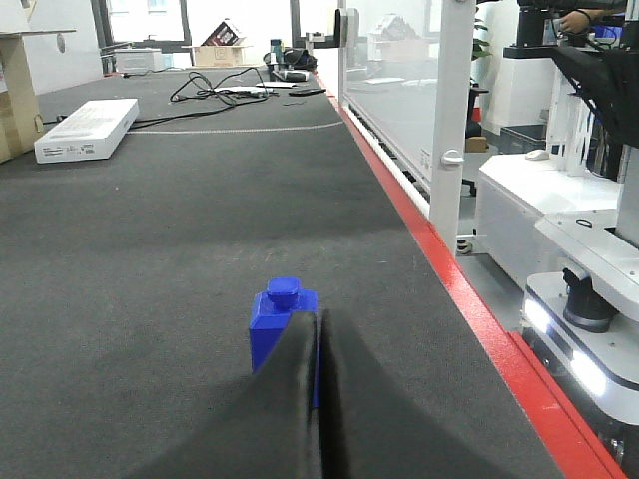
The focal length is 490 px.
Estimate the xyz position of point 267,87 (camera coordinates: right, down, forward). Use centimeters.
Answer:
(-22.4, -60.9, 220.3)

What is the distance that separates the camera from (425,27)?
0.69 meters

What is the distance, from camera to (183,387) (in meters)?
0.38

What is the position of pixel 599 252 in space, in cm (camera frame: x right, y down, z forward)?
(64.0, 6.5, 113.4)

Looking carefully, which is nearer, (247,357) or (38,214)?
(247,357)

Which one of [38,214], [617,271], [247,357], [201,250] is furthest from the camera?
[617,271]

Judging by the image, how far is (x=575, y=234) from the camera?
4.019 ft

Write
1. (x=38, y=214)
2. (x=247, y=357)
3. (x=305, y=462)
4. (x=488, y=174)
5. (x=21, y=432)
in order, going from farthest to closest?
(x=488, y=174)
(x=38, y=214)
(x=247, y=357)
(x=21, y=432)
(x=305, y=462)

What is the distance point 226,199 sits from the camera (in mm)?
793

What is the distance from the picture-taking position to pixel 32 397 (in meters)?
0.37

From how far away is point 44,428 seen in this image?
1.122ft

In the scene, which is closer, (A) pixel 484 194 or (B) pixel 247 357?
(B) pixel 247 357

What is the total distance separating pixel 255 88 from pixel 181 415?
192.6 centimetres

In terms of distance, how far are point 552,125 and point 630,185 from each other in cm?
114.3

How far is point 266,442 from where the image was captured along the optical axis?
6.9cm

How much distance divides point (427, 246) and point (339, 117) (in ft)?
2.97

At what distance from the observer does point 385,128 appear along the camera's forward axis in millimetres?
1054

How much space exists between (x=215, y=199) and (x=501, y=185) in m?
1.49

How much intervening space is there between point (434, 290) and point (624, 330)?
3.076 ft

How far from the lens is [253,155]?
3.449ft

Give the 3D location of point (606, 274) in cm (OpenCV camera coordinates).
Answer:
(61.8, 10.9, 106.9)

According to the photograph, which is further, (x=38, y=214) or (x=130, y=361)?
(x=38, y=214)

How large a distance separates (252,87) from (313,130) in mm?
1002
